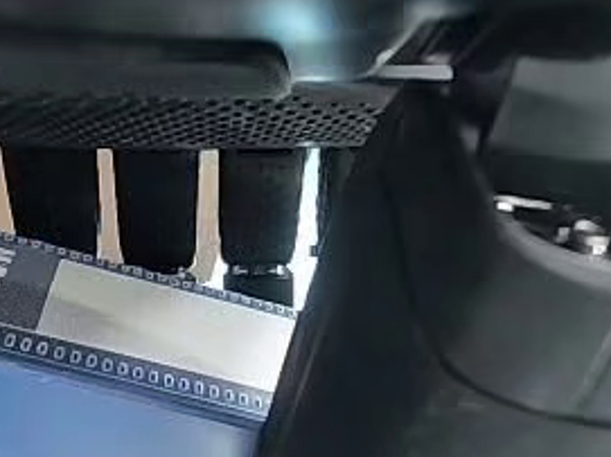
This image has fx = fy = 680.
camera depth of the point at x=594, y=158 - 6.6 centimetres
point-to-point distance the point at x=386, y=374–the point at x=364, y=352 - 0.4 centimetres
viewer distance to the point at x=364, y=352 - 7.0 centimetres
the point at x=386, y=374 depth (from camera) - 6.8 centimetres
